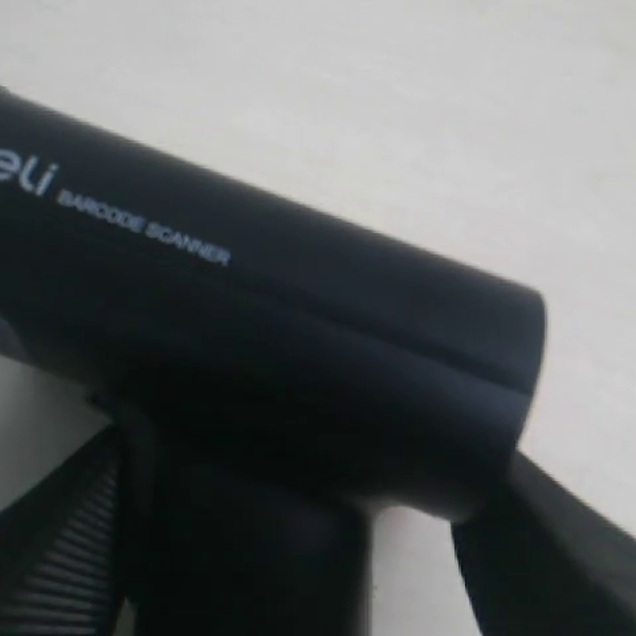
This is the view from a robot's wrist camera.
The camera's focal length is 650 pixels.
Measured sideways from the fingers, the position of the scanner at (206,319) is 0.012 m left.
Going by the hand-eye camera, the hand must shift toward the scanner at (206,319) up.
